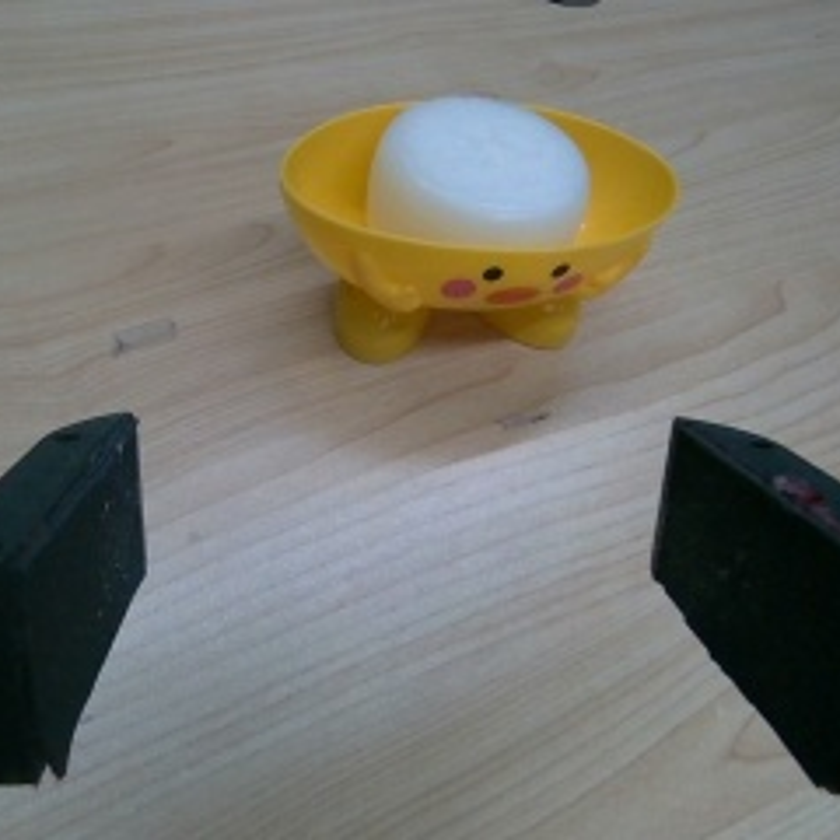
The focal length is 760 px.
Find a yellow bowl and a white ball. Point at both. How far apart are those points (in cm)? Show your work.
Yellow bowl: at (404, 274), depth ≈ 21.4 cm
White ball: at (477, 166), depth ≈ 21.6 cm
Gap across the image ≈ 3.8 cm
Depth gap = 21.6 − 21.4 = 0.2 cm
Straight-line distance = √(gap across the image² + depth gap²) = √(3.8² + 0.2²) = 3.8 cm
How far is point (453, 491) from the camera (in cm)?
22.6
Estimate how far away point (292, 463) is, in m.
0.23
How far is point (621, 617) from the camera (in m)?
0.21
